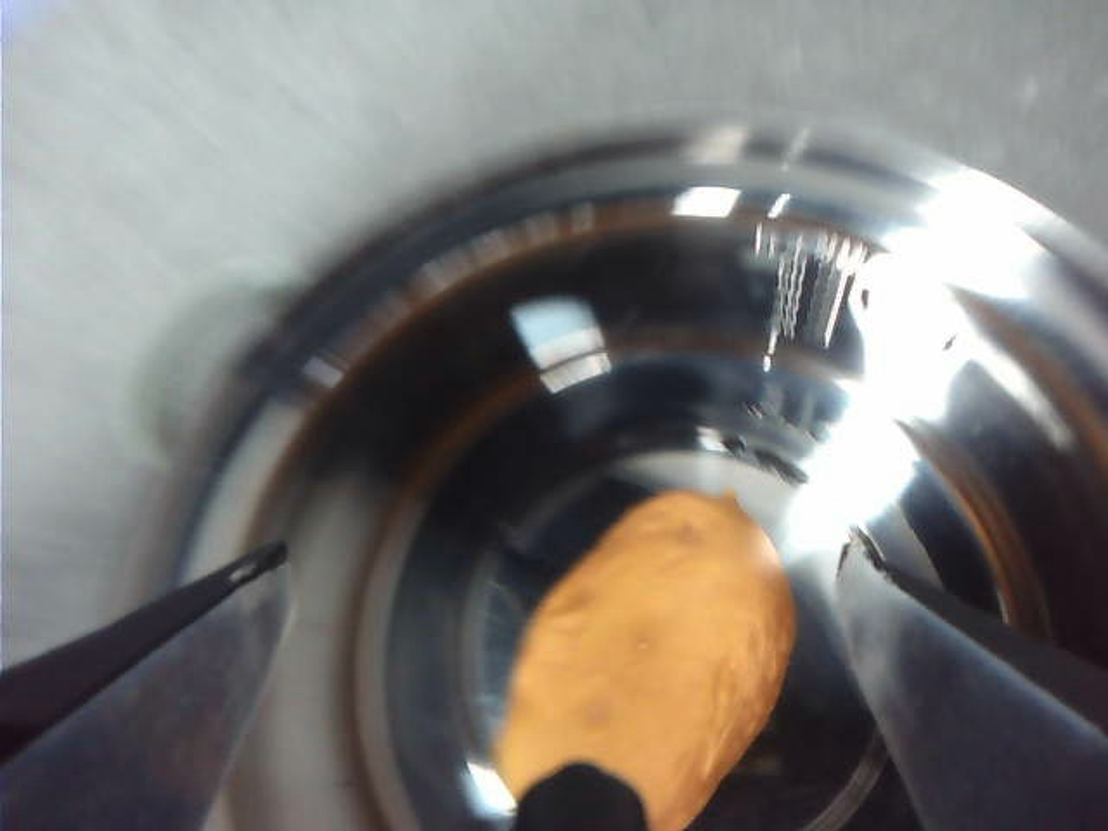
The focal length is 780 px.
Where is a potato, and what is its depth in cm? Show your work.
Position in the image: (648, 674)
Edge pixels: (531, 624), (780, 684)
Size in pixels = √((780 - 531)² + (684 - 624)²) = 256 px
Real size ≈ 6.1 cm
Depth = focal length · real size / size in pixels = 780 · 6.1 / 256 = 18.6 cm
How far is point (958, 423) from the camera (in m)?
0.204
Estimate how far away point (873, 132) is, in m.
0.346
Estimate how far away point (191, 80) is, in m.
0.439
